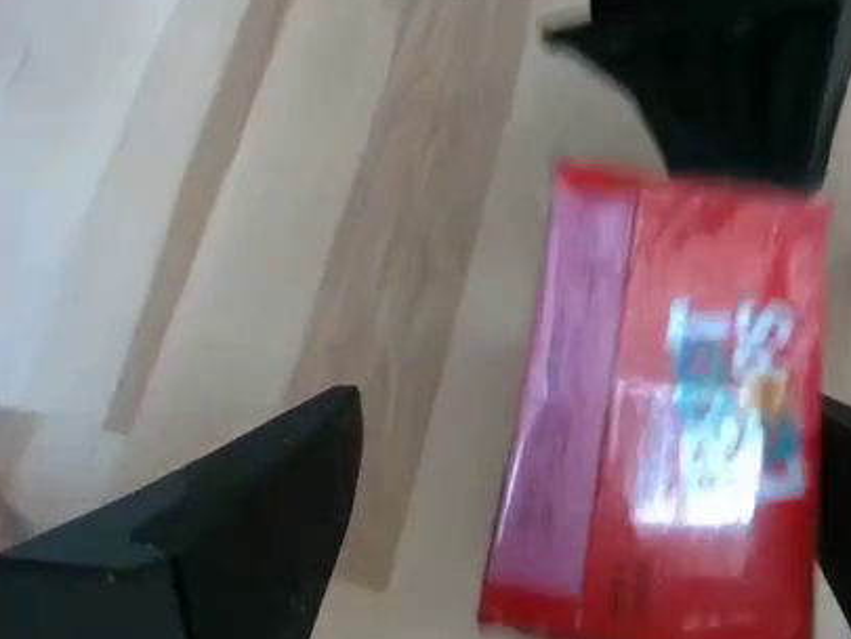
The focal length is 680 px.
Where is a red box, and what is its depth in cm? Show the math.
Position in the image: (654, 553)
Edge pixels: (525, 393), (817, 439)
Apparent span = sqrt((817 - 525)^2 + (439 - 393)^2) = 296 px
Physical span ≈ 3.8 cm
Depth = focal length * physical span / apparent span = 680 * 3.8 / 296 = 8.7 cm
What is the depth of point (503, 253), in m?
0.221
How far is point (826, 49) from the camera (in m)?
0.124
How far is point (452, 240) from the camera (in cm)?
22.2
